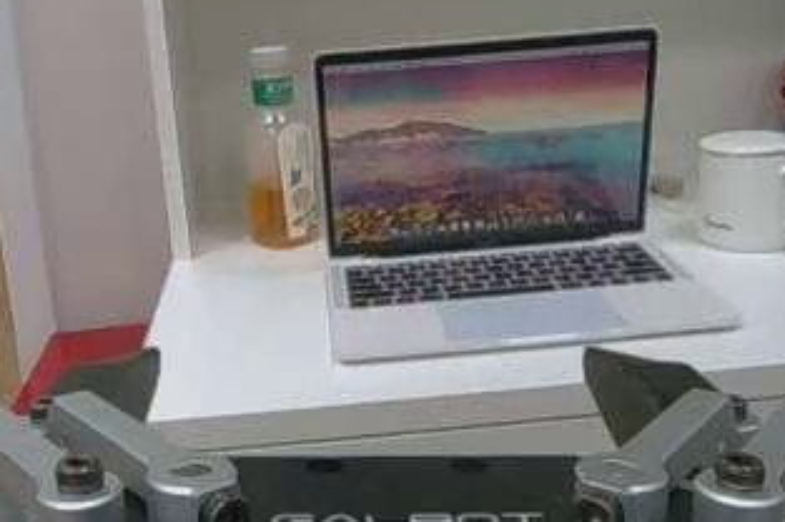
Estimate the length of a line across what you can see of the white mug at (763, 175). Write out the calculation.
Real span ≈ 10.9 cm
Edge pixels: (763, 131), (763, 252)
Apparent span = 252 − 131 = 121 px
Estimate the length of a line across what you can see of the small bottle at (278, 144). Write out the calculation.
Real span ≈ 20.5 cm
Edge pixels: (272, 46), (285, 246)
Apparent span = √((285 − 272)² + (246 − 46)²) = 200 px
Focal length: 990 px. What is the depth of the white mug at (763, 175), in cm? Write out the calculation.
Distance = focal length × real span ÷ apparent span = 990 × 10.9 ÷ 121 = 89.2 cm
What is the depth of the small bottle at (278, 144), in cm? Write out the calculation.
Distance = focal length × real span ÷ apparent span = 990 × 20.5 ÷ 200 = 101.5 cm
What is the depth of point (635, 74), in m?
0.852
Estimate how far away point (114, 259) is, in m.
1.249
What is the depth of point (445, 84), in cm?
86.2
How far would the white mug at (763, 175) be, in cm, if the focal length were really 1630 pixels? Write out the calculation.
Distance = focal length × real span ÷ apparent span = 1630 × 10.9 ÷ 121 = 146.8 cm
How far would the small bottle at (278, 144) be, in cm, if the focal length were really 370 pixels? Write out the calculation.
Distance = focal length × real span ÷ apparent span = 370 × 20.5 ÷ 200 = 37.9 cm
